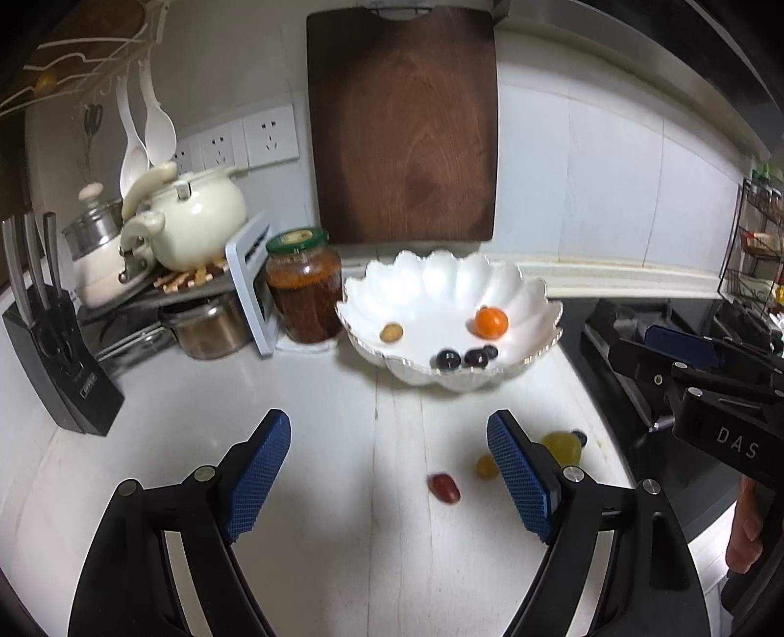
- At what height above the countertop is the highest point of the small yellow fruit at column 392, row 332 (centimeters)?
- 3.0cm
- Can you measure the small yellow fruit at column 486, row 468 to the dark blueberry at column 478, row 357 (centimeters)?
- 13.4cm
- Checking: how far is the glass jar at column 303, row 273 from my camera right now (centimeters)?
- 34.7cm
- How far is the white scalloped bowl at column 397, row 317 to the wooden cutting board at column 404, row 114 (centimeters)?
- 29.5cm
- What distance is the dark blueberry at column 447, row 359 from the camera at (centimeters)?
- 33.5cm
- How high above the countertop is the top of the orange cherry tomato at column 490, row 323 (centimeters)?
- 4.4cm
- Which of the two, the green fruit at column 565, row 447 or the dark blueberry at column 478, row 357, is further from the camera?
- the dark blueberry
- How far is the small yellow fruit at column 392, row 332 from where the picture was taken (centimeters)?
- 38.3cm
